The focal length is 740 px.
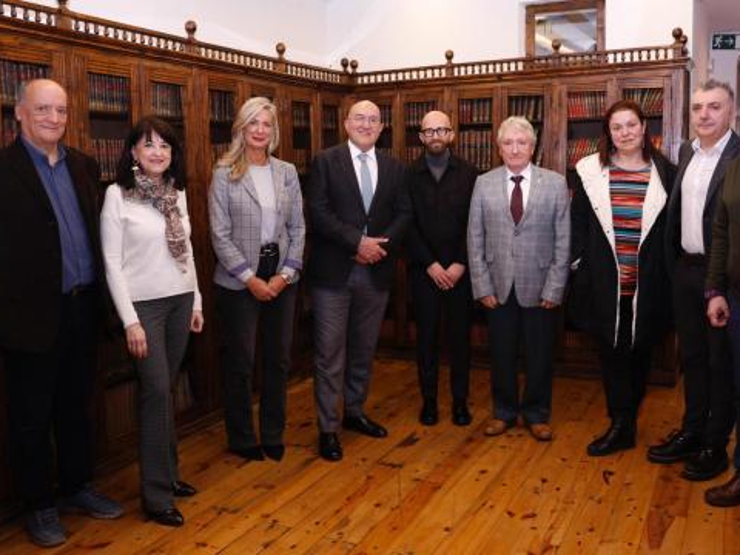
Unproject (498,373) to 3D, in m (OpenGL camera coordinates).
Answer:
(0.71, -0.53, -4.04)

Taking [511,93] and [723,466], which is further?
[511,93]

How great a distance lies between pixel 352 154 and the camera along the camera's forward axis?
3856mm

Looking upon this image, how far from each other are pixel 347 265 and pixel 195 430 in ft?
4.41

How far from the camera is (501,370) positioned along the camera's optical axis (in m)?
4.03

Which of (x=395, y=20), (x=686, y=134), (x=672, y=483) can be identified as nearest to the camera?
(x=672, y=483)

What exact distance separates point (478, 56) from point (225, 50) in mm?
2493

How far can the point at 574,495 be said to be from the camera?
10.7 feet

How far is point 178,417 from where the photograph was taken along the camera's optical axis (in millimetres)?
4214

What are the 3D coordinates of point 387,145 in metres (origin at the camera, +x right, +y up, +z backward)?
(0.14, 1.06, -5.95)

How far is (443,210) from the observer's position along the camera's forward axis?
4052mm

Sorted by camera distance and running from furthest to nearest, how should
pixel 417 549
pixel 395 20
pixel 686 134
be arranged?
pixel 395 20 > pixel 686 134 > pixel 417 549

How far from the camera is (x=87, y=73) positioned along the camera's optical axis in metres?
3.61

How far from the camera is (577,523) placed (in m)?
2.98

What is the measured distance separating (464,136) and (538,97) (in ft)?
2.06

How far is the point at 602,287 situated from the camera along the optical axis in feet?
11.8

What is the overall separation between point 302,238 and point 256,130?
0.59 m

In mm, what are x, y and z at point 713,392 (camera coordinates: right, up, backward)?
(1575, -528, -3341)

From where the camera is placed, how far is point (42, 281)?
2857 mm

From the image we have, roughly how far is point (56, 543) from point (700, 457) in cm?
281

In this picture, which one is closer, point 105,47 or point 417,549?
point 417,549

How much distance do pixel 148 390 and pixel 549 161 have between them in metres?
3.39
